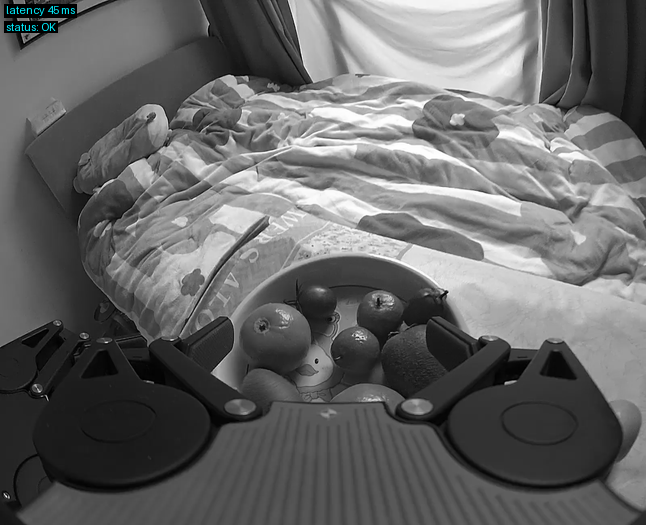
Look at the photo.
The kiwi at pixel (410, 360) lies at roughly 0.19 m from the camera.
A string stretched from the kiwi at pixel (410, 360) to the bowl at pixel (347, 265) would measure 0.11 m.
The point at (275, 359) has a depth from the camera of 0.21 m.
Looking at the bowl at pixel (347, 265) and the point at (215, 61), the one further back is the point at (215, 61).
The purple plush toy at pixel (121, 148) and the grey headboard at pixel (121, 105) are 0.25 m apart.
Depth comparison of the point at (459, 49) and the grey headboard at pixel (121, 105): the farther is the point at (459, 49).
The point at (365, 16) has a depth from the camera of 1.07 m.
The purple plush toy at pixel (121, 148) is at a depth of 0.79 m.
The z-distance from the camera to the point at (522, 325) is 0.22 m.
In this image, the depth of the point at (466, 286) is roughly 0.26 m.
